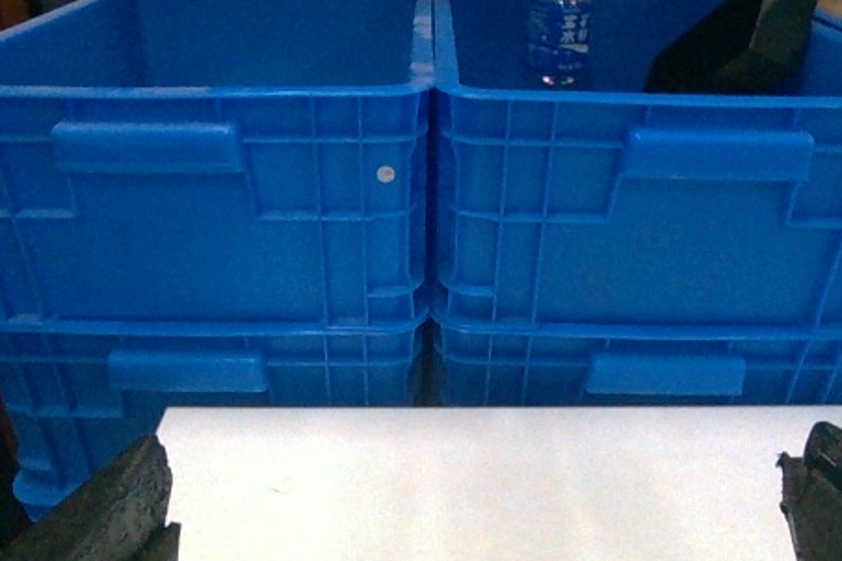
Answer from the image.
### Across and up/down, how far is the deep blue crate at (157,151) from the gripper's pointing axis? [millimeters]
It's 149 mm left and 72 mm down.

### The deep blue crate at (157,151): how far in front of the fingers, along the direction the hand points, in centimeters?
Around 31.7 cm to go.

